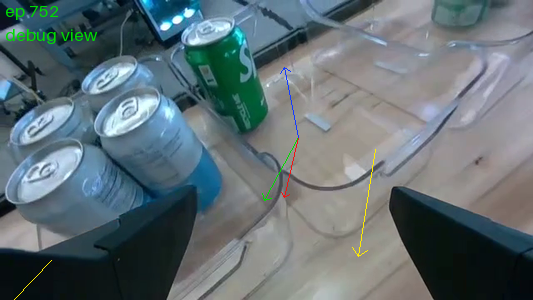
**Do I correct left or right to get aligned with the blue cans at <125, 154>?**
Left.

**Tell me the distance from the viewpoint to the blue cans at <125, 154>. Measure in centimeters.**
20.1 cm.

